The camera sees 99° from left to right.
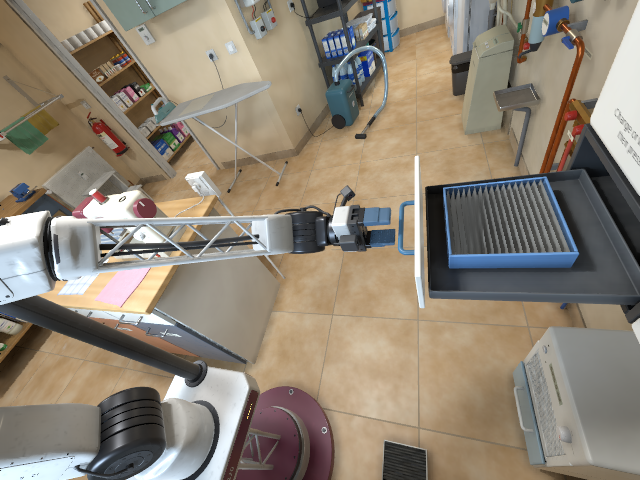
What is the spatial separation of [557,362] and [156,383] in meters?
2.154

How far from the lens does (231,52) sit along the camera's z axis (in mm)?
2334

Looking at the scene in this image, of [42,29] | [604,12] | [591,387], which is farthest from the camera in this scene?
[42,29]

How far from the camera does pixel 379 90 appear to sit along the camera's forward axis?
3.379 meters

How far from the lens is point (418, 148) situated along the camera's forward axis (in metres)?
2.445

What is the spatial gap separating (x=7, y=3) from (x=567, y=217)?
423.0 cm

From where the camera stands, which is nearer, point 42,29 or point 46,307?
point 46,307

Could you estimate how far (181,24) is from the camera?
224.9 cm

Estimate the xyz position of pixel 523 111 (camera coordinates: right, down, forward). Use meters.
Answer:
(1.239, -0.782, 1.671)

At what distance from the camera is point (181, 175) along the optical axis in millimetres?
3772

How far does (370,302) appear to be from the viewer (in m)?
1.688

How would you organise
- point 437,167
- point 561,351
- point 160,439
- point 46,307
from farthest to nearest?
point 437,167 → point 561,351 → point 160,439 → point 46,307

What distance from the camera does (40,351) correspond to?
8.034 feet

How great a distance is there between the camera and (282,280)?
2.028m

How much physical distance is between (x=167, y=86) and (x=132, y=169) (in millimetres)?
1659

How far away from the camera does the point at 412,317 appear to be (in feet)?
5.077

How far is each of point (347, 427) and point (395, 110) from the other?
291.3 cm

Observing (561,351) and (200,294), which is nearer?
(561,351)

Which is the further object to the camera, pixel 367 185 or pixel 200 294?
pixel 367 185

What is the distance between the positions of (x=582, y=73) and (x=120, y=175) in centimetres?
444.4

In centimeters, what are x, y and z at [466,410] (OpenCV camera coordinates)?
(65.0, 75.7, 121.8)

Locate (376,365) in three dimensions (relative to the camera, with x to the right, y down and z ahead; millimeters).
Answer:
(300, 665, 1455)

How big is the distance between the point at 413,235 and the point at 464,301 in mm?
551
